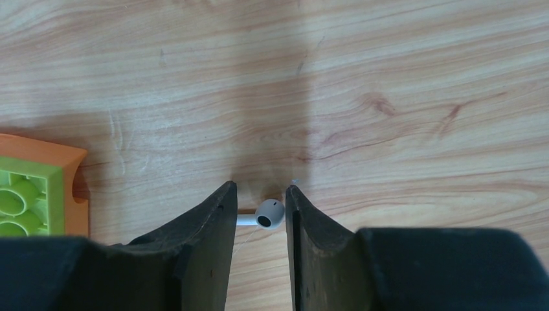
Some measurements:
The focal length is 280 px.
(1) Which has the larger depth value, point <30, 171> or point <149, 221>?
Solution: Point <149, 221>
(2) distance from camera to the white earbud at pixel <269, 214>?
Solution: 5.8 inches
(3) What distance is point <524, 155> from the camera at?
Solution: 6.0 inches
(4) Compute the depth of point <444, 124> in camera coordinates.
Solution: 5.6 inches
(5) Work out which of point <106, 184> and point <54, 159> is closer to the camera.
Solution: Point <54, 159>
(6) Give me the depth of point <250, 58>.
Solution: 4.9 inches
